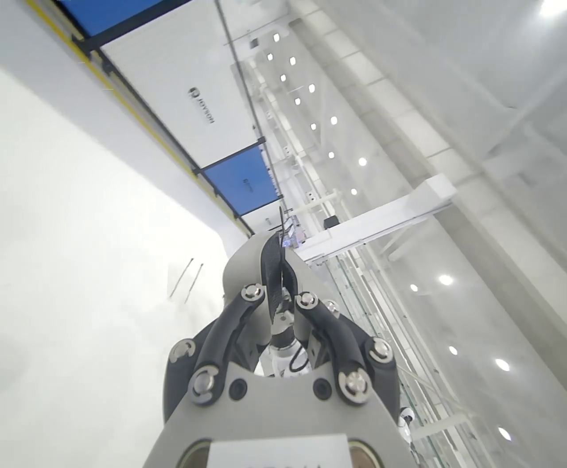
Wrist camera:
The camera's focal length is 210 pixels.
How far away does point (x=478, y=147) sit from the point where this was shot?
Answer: Point (x=478, y=147) sits about 3.23 metres away.
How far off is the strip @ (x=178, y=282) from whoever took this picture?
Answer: It's roughly 0.45 metres from the lens.
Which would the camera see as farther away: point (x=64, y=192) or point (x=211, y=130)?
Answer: point (x=211, y=130)
